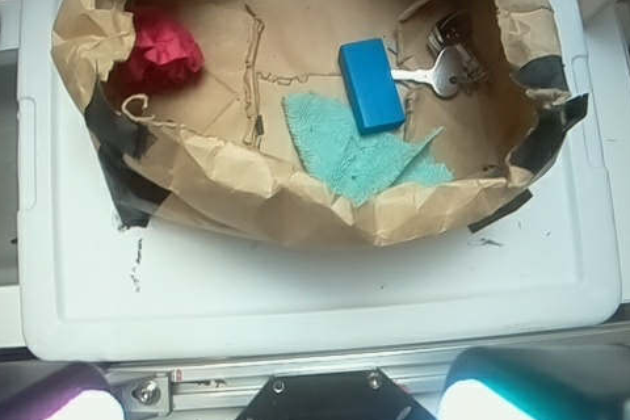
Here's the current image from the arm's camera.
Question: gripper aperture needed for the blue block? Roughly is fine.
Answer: 31 mm

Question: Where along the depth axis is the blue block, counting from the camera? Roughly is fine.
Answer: 288 mm

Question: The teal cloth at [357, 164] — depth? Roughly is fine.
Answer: 286 mm

